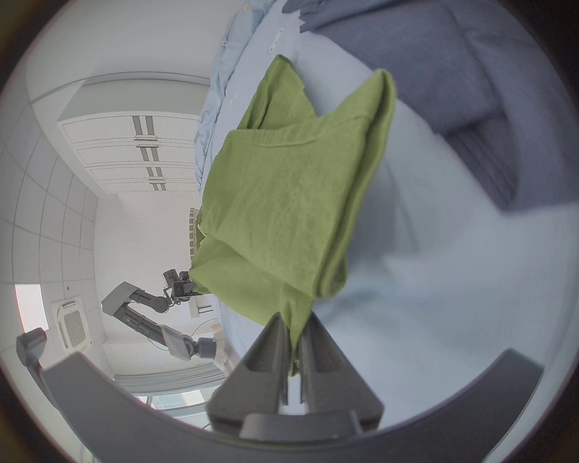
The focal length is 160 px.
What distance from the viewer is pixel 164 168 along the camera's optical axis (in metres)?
1.516

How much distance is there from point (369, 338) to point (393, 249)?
0.054 metres

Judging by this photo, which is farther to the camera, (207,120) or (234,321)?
(207,120)

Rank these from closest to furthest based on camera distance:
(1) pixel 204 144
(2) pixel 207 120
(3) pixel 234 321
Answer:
(3) pixel 234 321 < (2) pixel 207 120 < (1) pixel 204 144

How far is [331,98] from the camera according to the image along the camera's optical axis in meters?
0.082

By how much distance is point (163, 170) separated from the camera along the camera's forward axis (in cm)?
153.9

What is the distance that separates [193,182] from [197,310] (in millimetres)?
2445

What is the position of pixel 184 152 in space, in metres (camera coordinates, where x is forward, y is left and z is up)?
(1.379, 1.118, 0.855)

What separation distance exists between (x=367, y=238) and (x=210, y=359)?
25.49 inches

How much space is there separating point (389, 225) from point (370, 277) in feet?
0.090

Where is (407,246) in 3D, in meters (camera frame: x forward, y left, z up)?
(0.057, -0.051, -0.006)

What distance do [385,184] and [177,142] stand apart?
6.015 feet

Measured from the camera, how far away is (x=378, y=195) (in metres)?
0.068

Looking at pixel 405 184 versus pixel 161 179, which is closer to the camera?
pixel 405 184

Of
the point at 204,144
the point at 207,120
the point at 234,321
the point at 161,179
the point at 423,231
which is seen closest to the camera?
the point at 423,231

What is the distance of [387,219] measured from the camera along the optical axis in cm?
6.4

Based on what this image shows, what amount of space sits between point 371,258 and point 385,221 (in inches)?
0.78

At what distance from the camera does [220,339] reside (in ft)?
1.533

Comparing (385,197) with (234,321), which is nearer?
(385,197)

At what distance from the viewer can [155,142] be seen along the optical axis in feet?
3.590

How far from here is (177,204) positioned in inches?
88.09

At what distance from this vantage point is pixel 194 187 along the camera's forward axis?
6.974ft

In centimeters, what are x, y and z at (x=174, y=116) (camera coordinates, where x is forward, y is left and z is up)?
(91.8, 94.5, 95.7)
